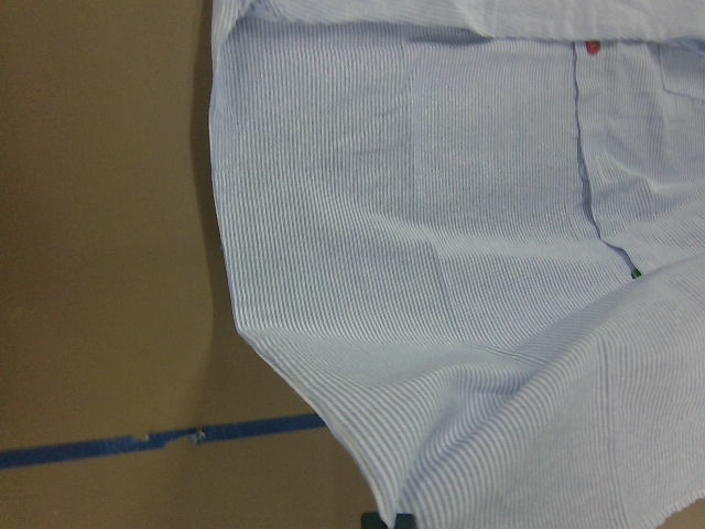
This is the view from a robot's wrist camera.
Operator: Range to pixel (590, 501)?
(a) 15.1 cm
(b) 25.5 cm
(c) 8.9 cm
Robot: b
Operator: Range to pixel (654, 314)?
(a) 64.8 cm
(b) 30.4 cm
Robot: b
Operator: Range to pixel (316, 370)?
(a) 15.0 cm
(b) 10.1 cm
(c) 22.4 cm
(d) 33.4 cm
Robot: c
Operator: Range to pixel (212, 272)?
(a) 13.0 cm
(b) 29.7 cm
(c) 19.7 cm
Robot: b
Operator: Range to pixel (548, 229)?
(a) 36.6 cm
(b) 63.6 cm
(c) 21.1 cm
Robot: a
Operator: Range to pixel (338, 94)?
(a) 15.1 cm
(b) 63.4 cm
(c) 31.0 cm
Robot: c
